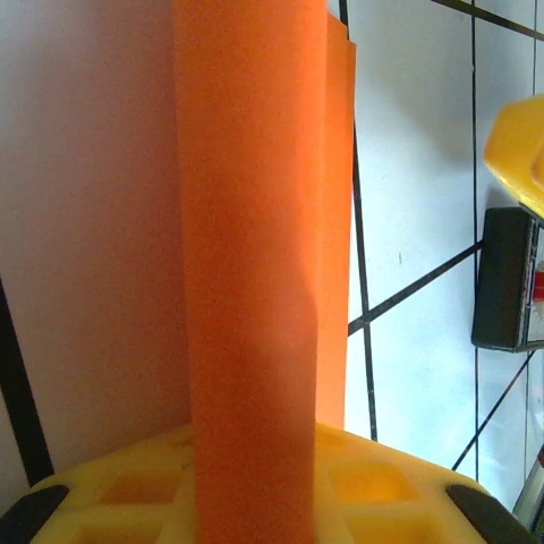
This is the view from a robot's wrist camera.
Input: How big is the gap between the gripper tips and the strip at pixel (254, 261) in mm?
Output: 60mm
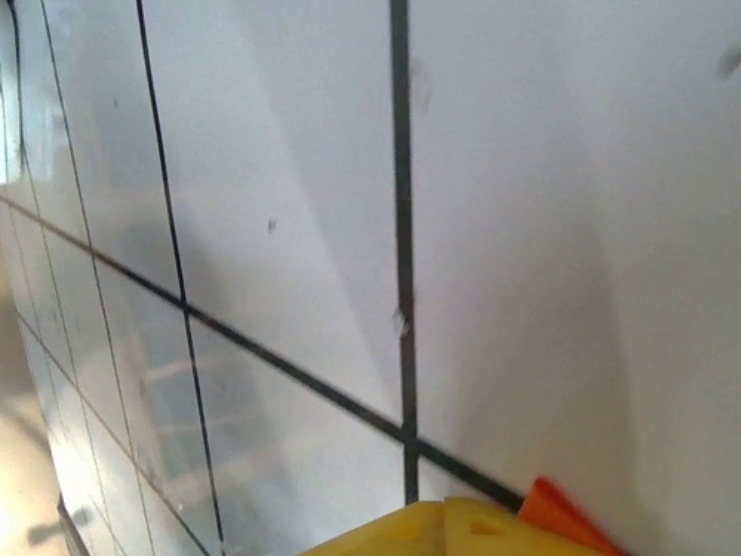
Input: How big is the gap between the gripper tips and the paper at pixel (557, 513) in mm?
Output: 24mm
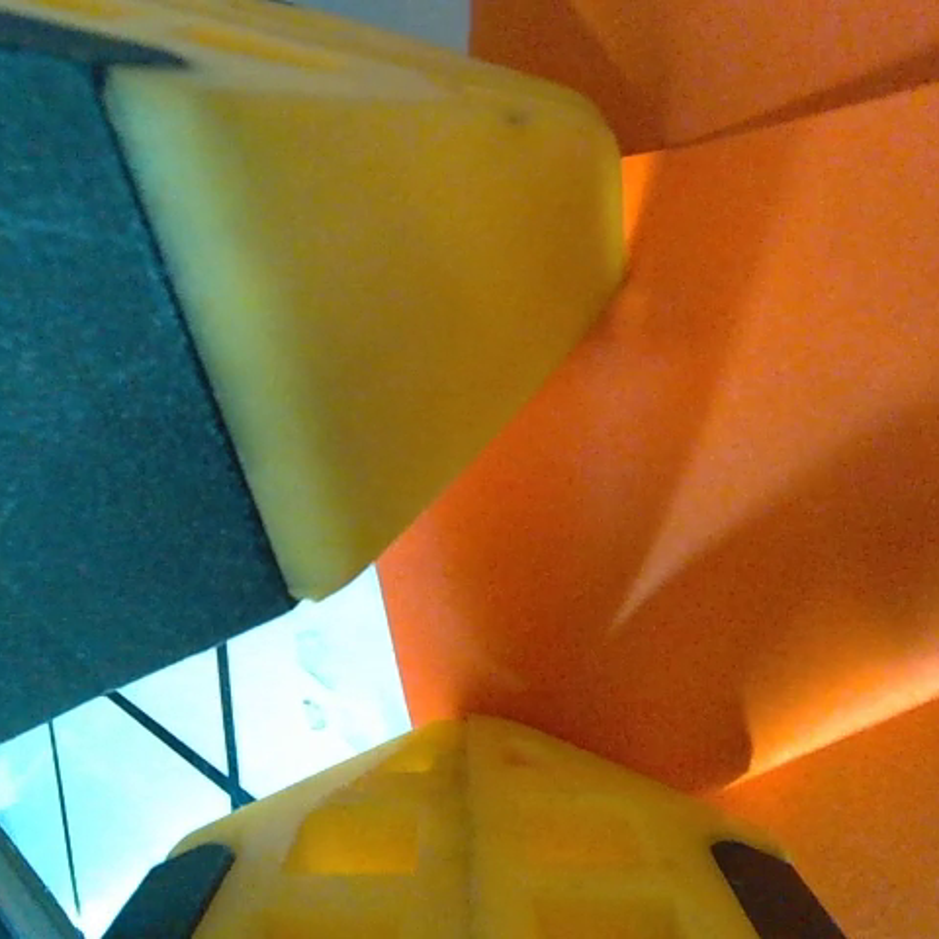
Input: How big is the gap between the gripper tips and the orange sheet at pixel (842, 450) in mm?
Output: 57mm
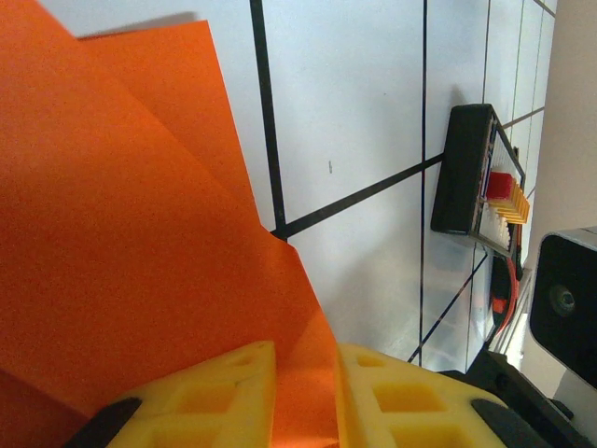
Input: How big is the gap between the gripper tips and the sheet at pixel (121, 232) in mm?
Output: 55mm
